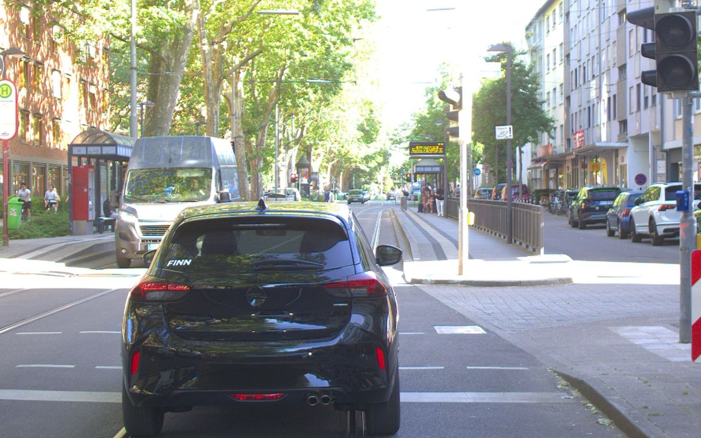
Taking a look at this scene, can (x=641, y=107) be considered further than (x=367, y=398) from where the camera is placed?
Yes

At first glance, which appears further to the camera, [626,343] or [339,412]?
[626,343]

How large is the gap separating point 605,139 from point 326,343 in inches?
2657

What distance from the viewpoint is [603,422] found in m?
9.50

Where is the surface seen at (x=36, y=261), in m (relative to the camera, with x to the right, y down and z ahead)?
(-6.17, 0.82, 28.17)

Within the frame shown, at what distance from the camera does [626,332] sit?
15033mm

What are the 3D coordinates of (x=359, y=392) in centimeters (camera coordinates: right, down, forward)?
(5, 98, 817)

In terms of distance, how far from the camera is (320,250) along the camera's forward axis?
8375mm

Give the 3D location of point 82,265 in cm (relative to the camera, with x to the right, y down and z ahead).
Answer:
(-529, 91, 2832)

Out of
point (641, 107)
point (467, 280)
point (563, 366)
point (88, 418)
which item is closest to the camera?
point (88, 418)

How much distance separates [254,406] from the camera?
801 cm

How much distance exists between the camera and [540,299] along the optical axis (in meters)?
19.4

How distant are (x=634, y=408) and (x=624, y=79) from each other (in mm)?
68811

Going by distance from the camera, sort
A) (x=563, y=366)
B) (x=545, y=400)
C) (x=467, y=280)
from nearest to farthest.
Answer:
(x=545, y=400)
(x=563, y=366)
(x=467, y=280)

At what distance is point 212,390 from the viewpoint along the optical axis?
811 cm

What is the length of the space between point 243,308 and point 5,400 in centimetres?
300

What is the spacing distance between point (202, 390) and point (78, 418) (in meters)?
1.83

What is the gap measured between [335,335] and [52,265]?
20.2 meters

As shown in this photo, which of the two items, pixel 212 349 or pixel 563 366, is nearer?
pixel 212 349

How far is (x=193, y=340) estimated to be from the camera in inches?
318

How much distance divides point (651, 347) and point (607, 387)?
10.9 feet

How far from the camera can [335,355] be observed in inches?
318

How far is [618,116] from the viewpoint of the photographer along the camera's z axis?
8006cm
